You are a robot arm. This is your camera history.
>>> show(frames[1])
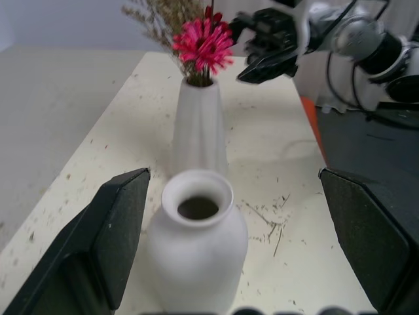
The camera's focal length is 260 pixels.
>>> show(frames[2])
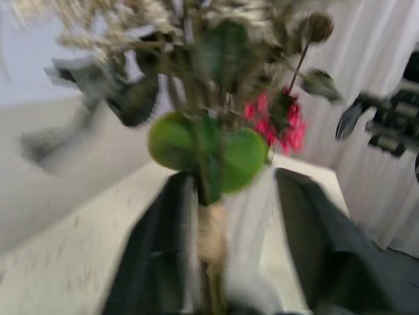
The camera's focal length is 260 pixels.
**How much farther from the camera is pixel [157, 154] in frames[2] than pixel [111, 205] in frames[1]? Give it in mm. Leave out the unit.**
53

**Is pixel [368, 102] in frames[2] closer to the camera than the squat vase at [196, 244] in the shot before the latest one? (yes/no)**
no

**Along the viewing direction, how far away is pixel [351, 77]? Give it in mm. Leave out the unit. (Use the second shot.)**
1151

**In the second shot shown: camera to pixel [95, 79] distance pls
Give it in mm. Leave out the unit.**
124

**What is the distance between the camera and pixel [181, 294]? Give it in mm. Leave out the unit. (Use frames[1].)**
174

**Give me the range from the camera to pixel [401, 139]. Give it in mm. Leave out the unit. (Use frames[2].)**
246

